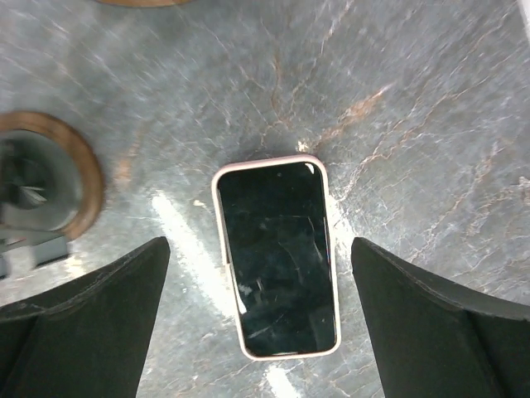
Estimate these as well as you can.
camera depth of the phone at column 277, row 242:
22 cm
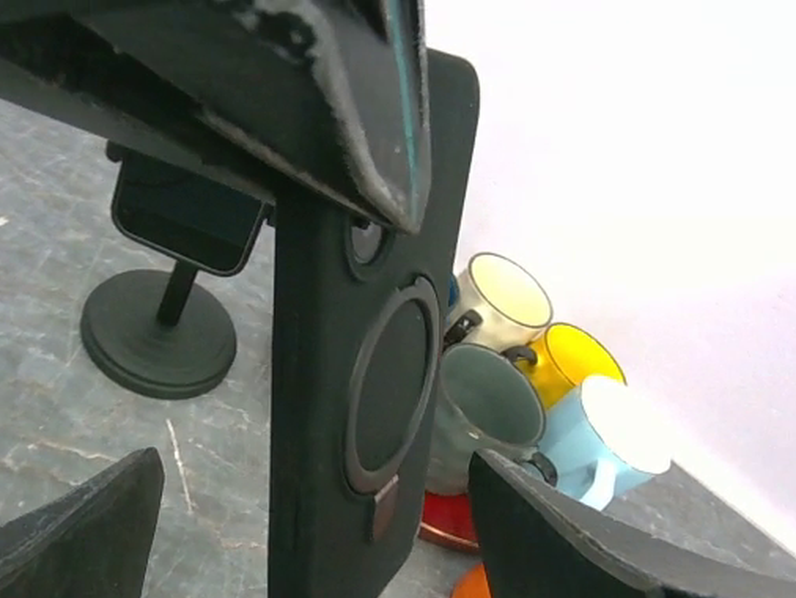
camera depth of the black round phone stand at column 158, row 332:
43 cm
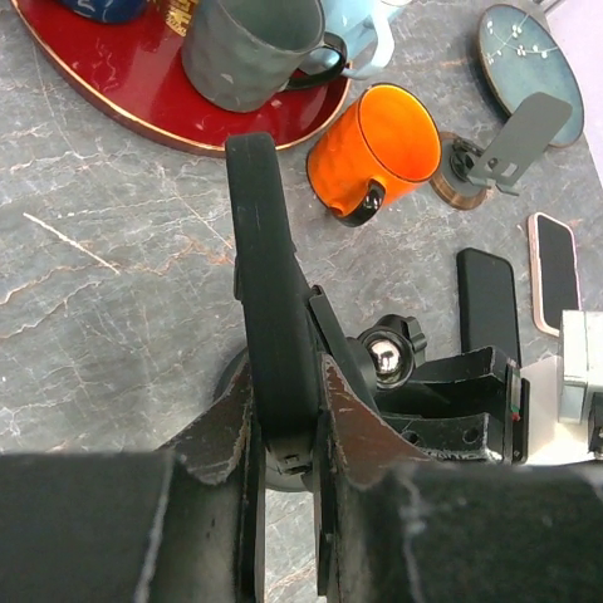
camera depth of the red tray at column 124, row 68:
37 cm
